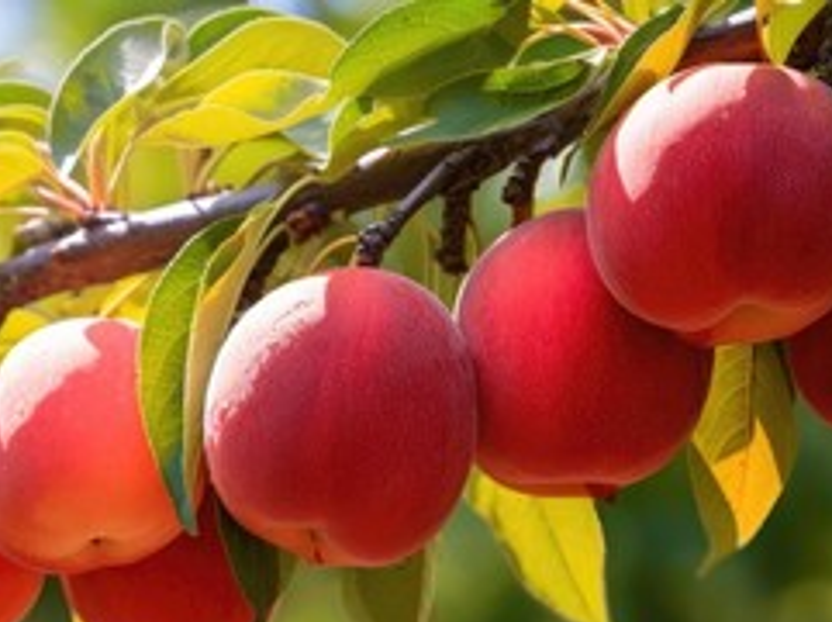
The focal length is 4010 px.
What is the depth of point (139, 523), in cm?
90.3
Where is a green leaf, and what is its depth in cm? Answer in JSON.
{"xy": [174, 361], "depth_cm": 89.2}
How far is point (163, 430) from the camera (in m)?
0.884
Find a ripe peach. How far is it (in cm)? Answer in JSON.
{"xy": [343, 416], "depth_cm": 86.0}
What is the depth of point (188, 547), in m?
0.930
